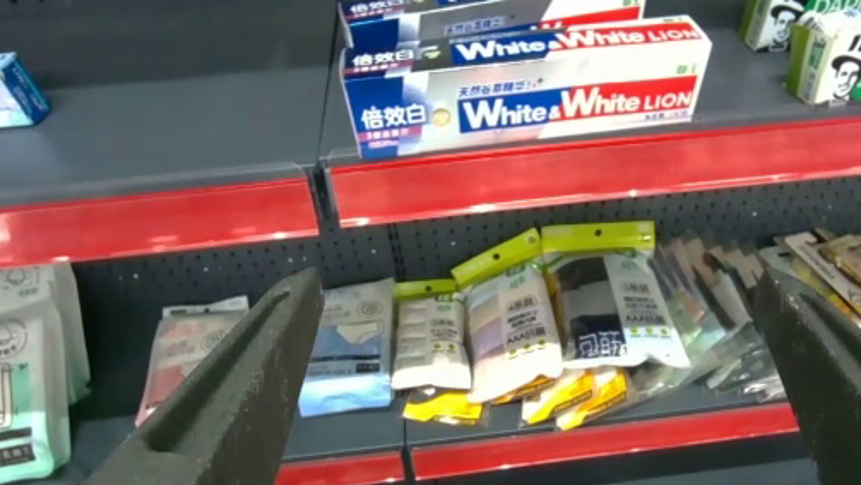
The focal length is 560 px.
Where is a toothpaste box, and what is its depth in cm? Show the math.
Location: (575, 79)
Opposite edges: (349, 105), (705, 67)
Size in pixels = sqrt((705 - 349)**2 + (105 - 67)**2) = 358 px
True size ~ 22.4 cm
Distance from the camera = focal length * true size / size in pixels = 560 * 22.4 / 358 = 35.0 cm
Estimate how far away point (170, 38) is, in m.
0.51
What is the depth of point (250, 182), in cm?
37.1
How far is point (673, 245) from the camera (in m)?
0.80
